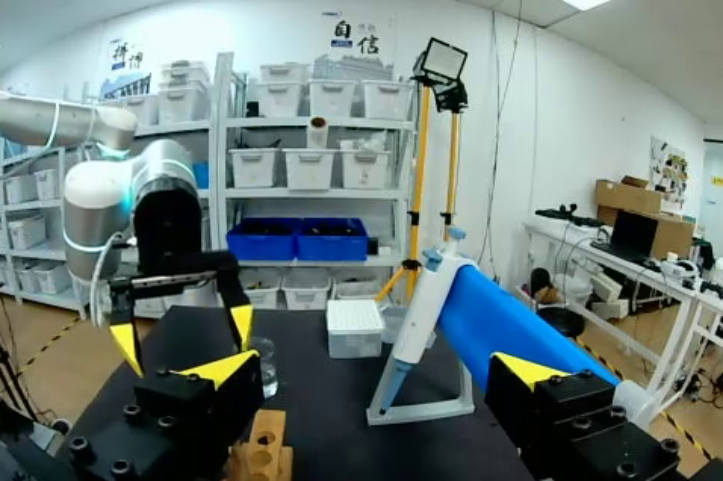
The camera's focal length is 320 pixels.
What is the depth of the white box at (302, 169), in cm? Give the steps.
Real span: about 25.4 cm
Edges: (286, 169), (332, 169)
Span in pixels = 332 - 286 = 46 px
Distance from the camera = focal length * real span / span in pixels = 320 * 25.4 / 46 = 176.7 cm
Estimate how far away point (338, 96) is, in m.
1.716
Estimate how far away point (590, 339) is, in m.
1.971
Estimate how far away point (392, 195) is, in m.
1.899
